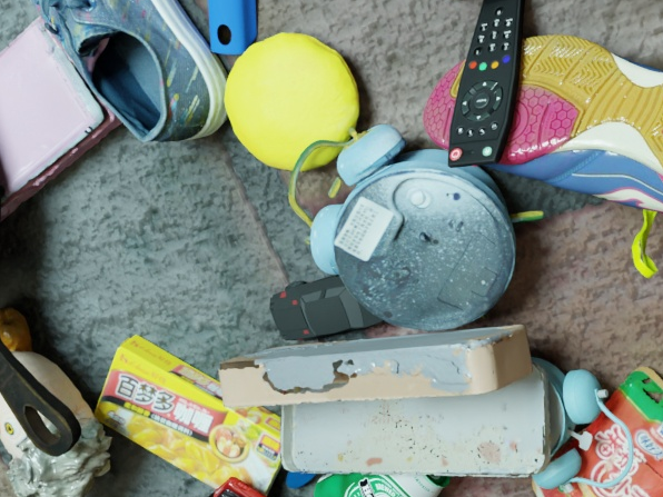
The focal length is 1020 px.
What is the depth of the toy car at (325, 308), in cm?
72.5
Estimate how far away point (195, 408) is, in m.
0.783
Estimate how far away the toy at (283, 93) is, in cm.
68.1
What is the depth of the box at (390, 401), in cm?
67.7
